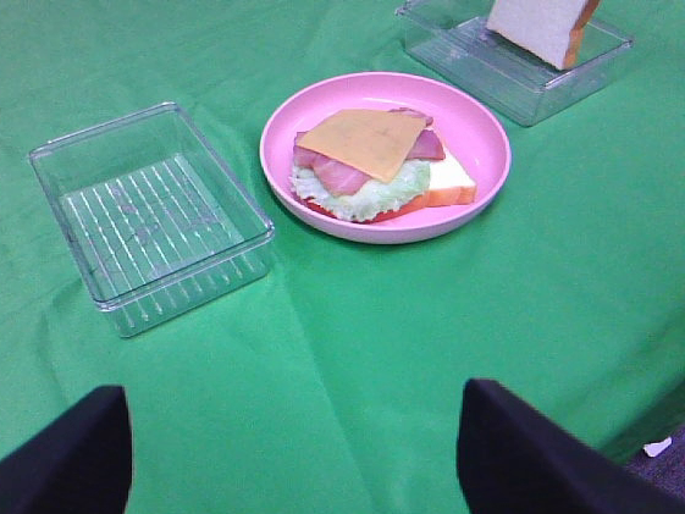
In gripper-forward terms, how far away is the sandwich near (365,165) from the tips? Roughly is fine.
37 centimeters
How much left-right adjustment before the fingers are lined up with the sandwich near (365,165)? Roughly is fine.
6 centimeters right
